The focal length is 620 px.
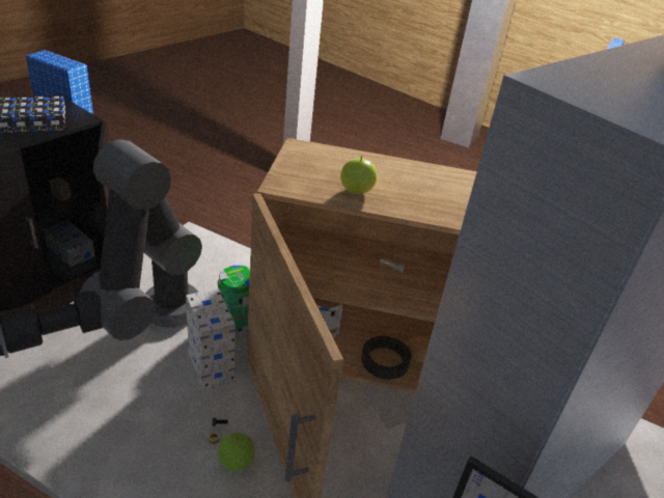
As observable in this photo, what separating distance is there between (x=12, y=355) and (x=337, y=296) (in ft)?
2.182

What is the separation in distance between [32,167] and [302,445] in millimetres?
1991

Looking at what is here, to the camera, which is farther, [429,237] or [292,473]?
[429,237]

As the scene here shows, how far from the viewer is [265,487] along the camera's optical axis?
41.96 inches

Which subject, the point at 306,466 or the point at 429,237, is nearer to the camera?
the point at 306,466

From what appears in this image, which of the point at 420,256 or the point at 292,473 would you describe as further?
the point at 420,256

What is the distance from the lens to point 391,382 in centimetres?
127.2

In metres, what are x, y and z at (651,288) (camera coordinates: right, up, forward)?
(0.343, -0.043, 0.665)

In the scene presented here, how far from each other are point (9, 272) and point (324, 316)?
4.847ft

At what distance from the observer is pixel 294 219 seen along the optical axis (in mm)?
1333

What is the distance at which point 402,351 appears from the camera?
132.2 centimetres

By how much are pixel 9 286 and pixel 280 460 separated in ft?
5.236

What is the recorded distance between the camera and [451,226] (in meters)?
1.031

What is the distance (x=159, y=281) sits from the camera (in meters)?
1.304

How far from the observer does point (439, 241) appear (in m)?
1.298

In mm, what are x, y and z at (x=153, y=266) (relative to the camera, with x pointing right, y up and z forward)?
(-374, -36, 1295)

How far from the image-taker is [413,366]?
1.313 meters

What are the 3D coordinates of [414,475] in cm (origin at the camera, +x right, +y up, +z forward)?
(12.9, -35.5, 96.9)

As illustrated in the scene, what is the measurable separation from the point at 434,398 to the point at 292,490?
34.4cm

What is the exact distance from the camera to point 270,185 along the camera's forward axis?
1076 mm

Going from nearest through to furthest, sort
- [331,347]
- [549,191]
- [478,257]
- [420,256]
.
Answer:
[549,191]
[478,257]
[331,347]
[420,256]

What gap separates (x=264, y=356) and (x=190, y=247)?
292 millimetres

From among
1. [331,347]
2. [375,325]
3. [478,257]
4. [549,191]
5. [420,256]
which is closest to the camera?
[549,191]
